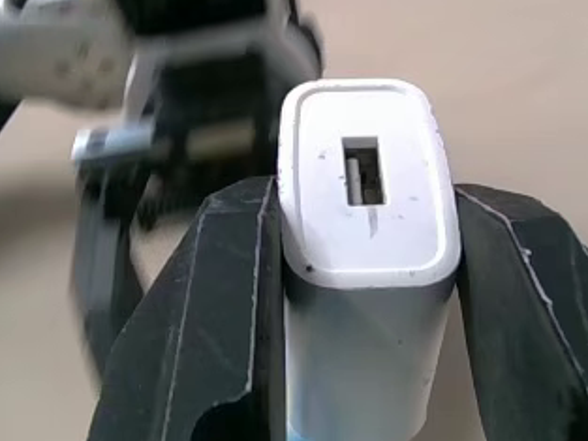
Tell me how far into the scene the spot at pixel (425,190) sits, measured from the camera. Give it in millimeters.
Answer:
95 millimeters
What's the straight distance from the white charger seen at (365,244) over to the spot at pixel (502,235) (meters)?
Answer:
0.017 meters
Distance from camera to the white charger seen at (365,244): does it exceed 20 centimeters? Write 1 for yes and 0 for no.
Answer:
0
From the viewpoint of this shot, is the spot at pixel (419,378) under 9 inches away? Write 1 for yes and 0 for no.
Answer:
1
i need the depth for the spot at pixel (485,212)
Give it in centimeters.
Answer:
8.6 centimeters
